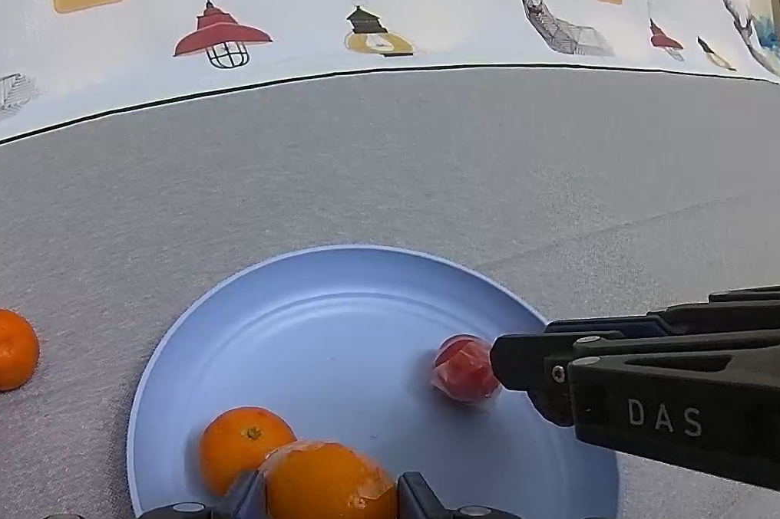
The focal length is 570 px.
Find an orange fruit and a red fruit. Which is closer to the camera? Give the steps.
Orange fruit: pixel (332, 499), depth ≈ 14.2 cm
Red fruit: pixel (464, 378), depth ≈ 24.1 cm
Depths: 14.2 < 24.1
Answer: orange fruit
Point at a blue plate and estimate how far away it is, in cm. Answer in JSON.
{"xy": [328, 336], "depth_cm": 26.4}
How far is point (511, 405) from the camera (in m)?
0.256
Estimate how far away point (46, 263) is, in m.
0.273
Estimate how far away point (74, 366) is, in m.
0.242
